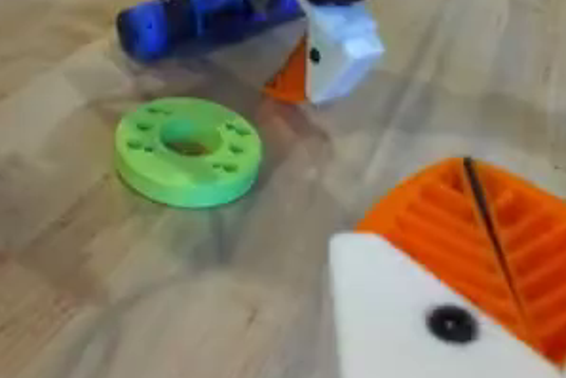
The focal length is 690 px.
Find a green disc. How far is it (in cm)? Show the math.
Location: (187, 143)
Edge pixels: (116, 153), (261, 153)
Size in the image = 261 − 116 = 145 px
Physical size ≈ 8.5 cm
Depth = focal length × physical size ÷ size in the image = 690 × 8.5 ÷ 145 = 40.4 cm
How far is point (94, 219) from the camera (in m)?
0.38
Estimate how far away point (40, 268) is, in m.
0.34
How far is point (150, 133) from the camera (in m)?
0.41
